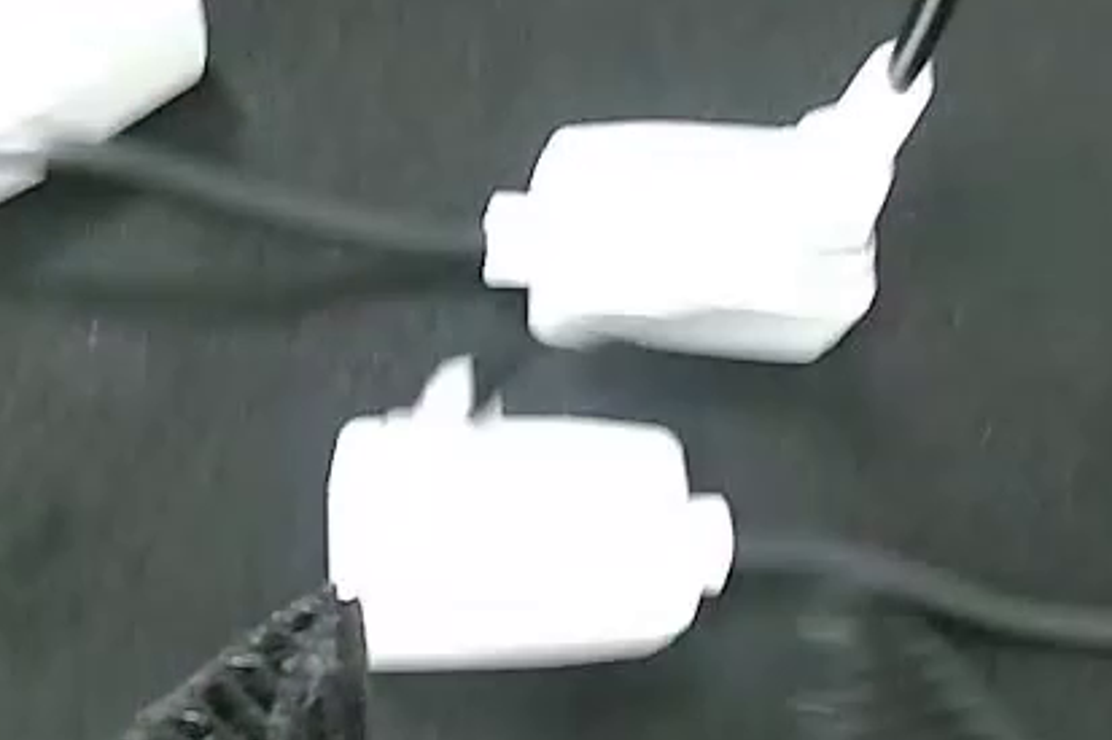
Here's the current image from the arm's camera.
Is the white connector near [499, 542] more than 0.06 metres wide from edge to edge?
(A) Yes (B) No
(B)

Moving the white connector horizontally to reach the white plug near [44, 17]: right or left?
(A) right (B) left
(B)

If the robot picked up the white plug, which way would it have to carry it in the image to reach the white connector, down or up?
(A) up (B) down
(B)

